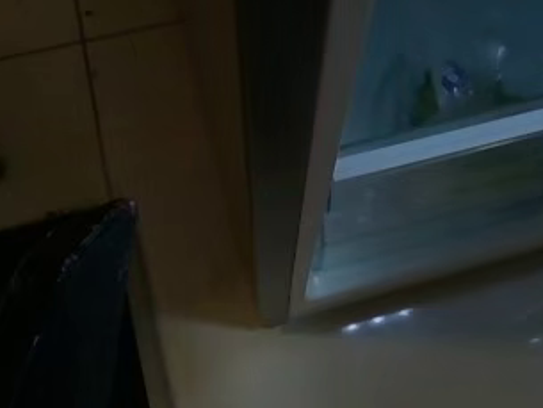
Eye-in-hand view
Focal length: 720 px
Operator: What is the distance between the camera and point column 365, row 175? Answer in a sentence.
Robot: The camera is 13.6 inches from point column 365, row 175.
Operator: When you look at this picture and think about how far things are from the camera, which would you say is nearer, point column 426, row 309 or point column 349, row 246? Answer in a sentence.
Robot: Point column 349, row 246 sits closer.
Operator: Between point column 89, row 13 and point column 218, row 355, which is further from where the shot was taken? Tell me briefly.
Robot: Point column 89, row 13, by depth.
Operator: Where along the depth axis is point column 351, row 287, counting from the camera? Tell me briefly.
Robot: Maybe 21.8 inches.
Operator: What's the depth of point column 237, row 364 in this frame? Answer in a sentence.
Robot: Point column 237, row 364 sits about 24.1 inches away.
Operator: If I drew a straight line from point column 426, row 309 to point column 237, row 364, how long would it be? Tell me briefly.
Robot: Approximately 6.7 inches.
